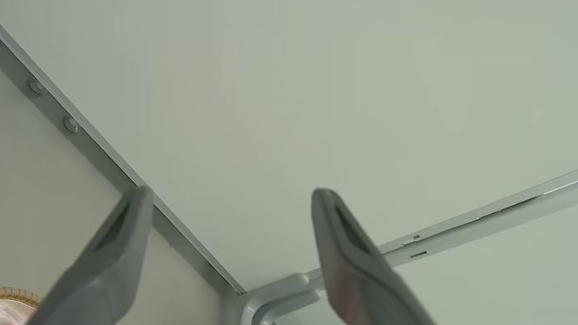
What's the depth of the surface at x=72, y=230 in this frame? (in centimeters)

67.5 centimeters

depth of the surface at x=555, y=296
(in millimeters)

999 millimeters

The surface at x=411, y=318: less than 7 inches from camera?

Yes

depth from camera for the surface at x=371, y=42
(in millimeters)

698 millimeters

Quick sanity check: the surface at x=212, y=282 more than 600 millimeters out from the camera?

Yes

